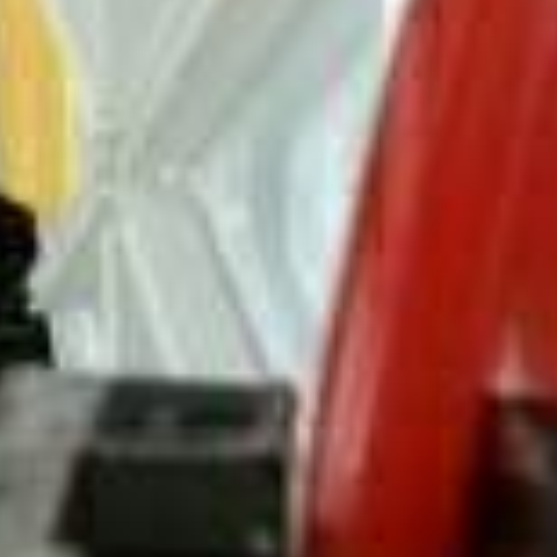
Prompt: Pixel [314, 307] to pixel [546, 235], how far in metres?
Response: 0.071 m

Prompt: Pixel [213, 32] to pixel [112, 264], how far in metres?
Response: 0.060 m

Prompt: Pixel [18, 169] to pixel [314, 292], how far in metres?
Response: 0.151 m

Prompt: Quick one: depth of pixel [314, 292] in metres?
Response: 0.149 m

